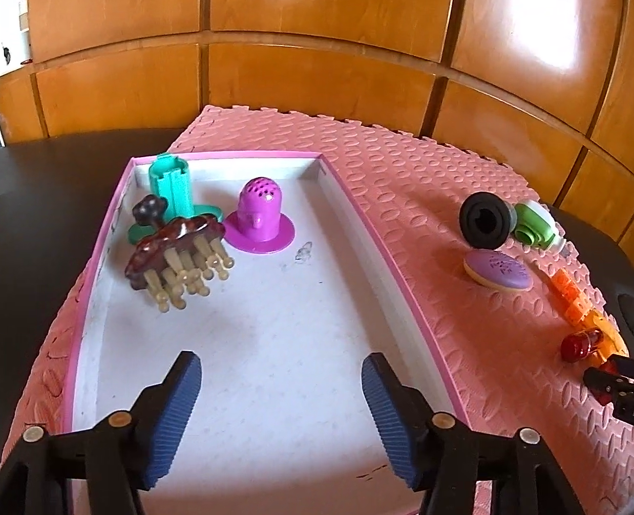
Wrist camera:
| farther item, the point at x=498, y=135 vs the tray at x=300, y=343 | point at x=498, y=135 |
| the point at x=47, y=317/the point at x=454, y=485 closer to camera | point at x=454, y=485 |
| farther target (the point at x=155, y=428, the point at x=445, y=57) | point at x=445, y=57 |
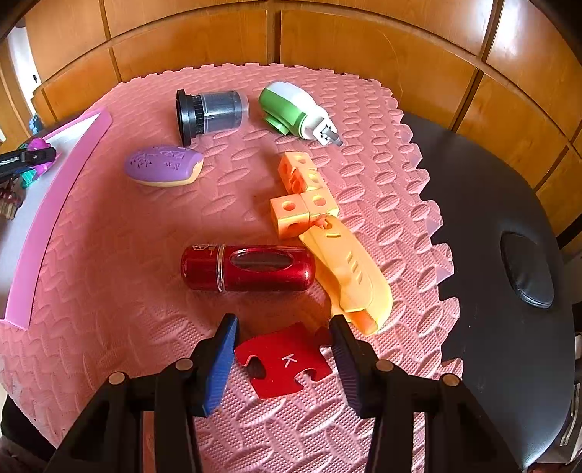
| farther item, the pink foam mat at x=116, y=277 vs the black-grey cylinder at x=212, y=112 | black-grey cylinder |
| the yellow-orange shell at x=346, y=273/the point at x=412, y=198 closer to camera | yellow-orange shell at x=346, y=273 |
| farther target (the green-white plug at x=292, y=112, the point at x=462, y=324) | green-white plug at x=292, y=112 |
